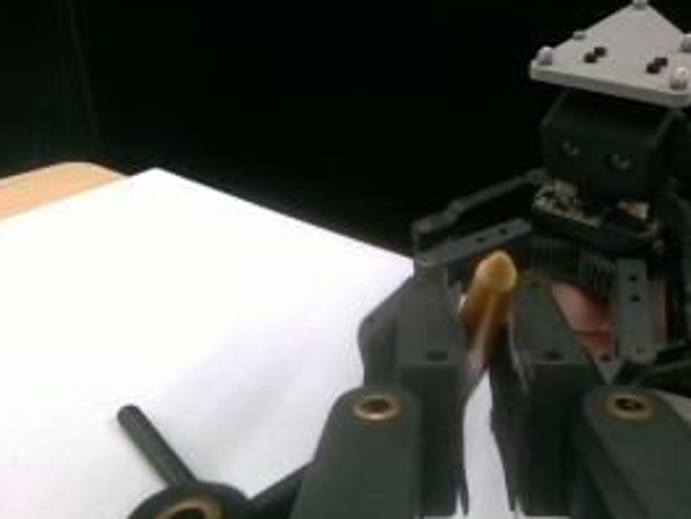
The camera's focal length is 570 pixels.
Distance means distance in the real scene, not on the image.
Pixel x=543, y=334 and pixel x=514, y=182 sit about one hundred seventy-one millimetres from each other.
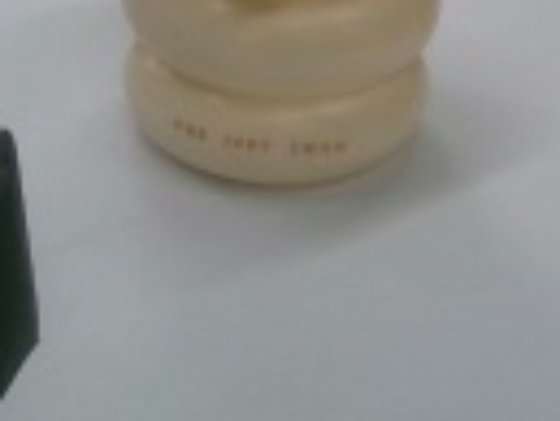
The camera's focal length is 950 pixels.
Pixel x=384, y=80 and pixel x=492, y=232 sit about fifty-eight millimetres from each other.
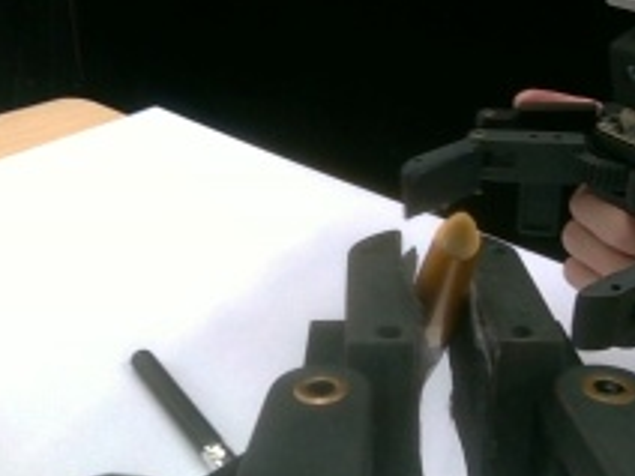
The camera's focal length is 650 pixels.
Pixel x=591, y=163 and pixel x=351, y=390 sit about two hundred twenty millimetres from each other.
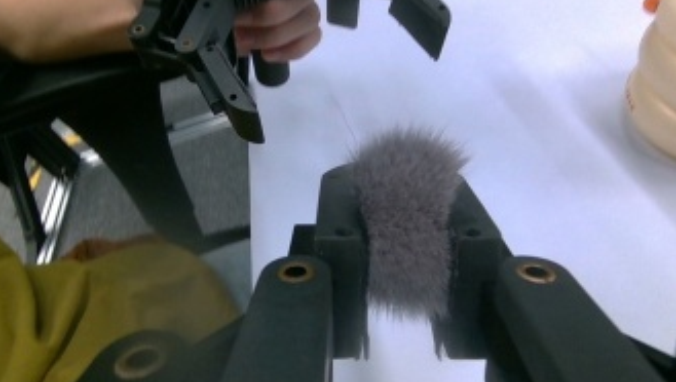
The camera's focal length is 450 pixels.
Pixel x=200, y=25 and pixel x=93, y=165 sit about one thousand five hundred ninety millimetres from each other.
